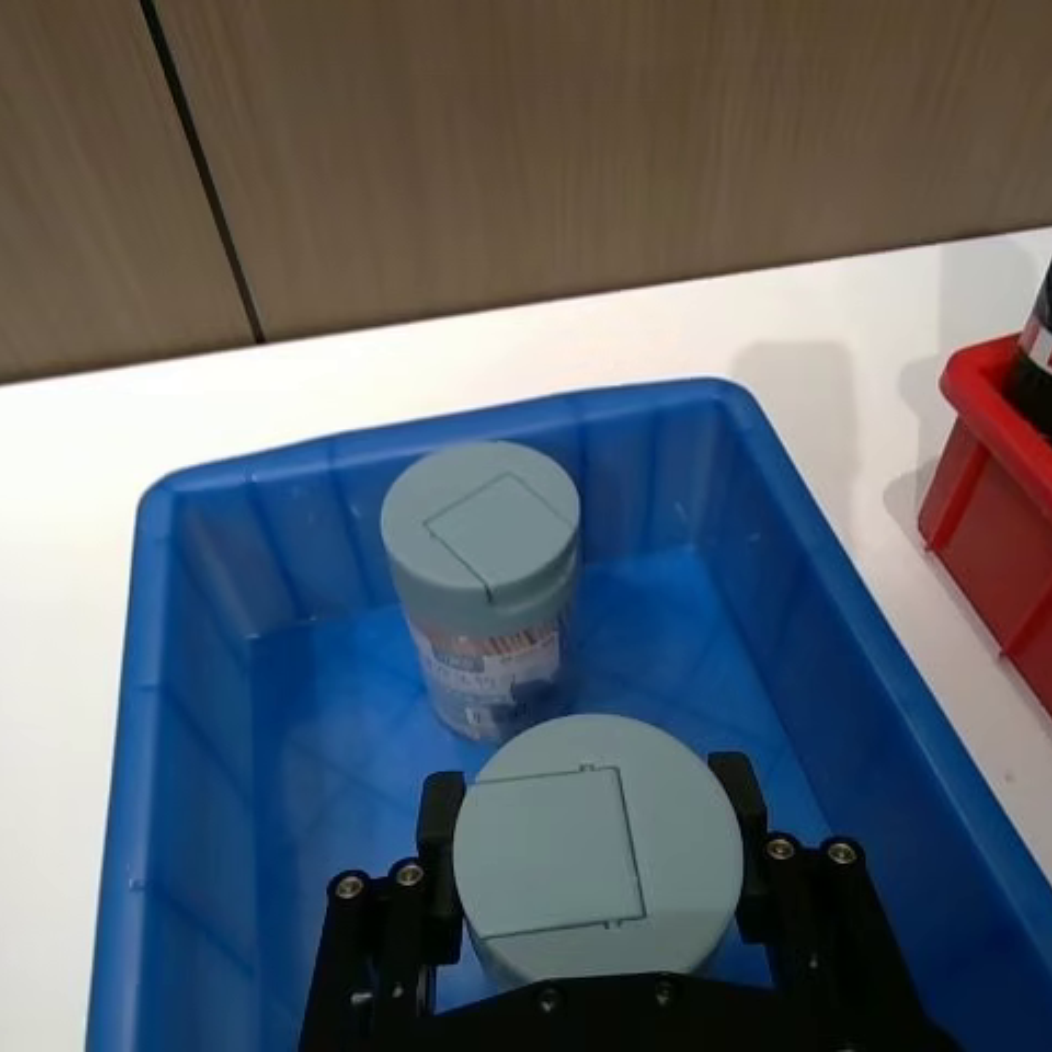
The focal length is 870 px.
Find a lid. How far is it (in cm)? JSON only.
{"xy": [597, 838], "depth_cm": 15.4}
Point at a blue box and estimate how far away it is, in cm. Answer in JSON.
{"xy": [279, 735], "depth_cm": 25.3}
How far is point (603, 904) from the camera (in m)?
0.149
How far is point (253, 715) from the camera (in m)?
0.256
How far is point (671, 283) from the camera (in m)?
0.423
